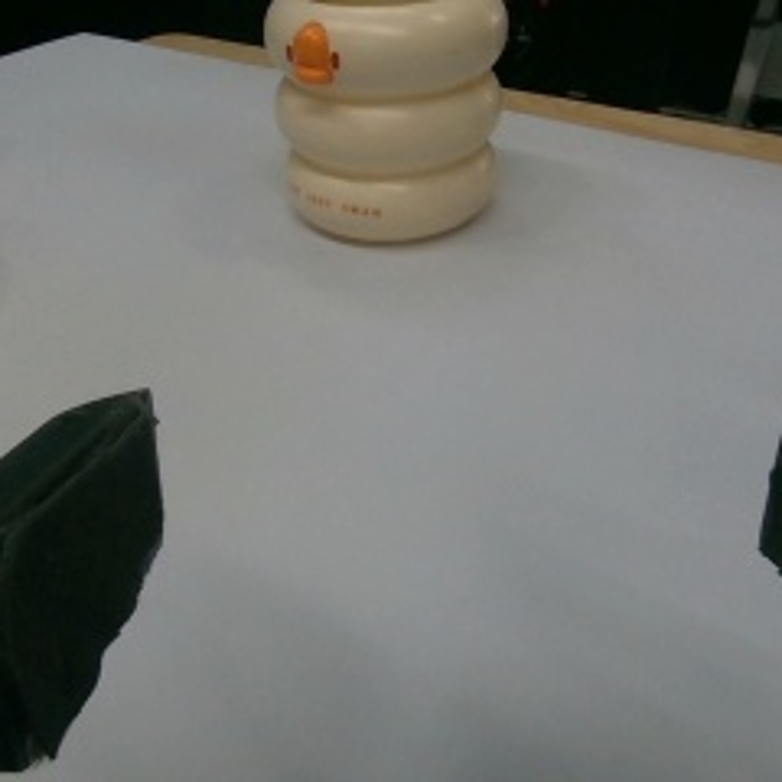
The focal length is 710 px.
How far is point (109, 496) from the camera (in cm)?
7.4
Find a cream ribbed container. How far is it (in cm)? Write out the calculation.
Location: (389, 99)
Edges: (278, 120), (496, 120)
Span in the image = 496 − 278 = 218 px
Real span ≈ 9.4 cm
Depth = focal length × real span ÷ span in the image = 710 × 9.4 ÷ 218 = 30.6 cm
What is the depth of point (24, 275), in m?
0.318
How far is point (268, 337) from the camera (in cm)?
27.5
